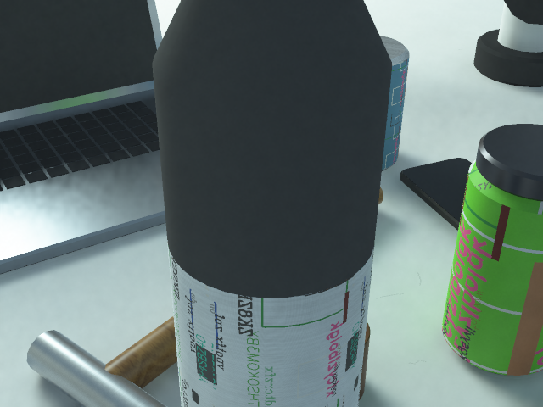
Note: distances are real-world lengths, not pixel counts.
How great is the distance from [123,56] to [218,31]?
568mm

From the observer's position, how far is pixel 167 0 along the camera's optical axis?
1.118m

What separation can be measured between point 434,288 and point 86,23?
45.6cm

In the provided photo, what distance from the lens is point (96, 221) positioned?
57.3 cm

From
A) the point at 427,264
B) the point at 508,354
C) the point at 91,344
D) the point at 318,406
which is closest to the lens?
the point at 318,406

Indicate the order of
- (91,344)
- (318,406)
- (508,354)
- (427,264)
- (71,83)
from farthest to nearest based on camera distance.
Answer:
(71,83) → (427,264) → (91,344) → (508,354) → (318,406)

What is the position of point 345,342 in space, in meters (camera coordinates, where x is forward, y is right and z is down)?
(0.301, 0.031, 0.058)

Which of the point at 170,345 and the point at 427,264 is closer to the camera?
the point at 170,345

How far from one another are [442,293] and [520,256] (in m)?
0.127

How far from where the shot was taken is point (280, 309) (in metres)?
0.275

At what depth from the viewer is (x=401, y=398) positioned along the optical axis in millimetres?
434

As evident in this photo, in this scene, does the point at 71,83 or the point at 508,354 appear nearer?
the point at 508,354

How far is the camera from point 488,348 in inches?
17.20

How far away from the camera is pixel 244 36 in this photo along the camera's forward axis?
0.230 m

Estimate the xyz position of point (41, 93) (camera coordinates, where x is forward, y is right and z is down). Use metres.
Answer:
(0.738, -0.234, -0.112)

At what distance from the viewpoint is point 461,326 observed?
447mm

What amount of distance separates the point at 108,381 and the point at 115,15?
0.468 m

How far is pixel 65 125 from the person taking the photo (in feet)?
2.354

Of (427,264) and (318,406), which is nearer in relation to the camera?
(318,406)

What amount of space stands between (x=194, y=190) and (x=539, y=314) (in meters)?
0.251

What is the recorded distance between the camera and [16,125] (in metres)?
0.717

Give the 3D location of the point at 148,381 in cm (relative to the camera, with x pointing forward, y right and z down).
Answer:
(43.0, -7.3, 10.6)

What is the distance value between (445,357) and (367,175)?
0.789 ft
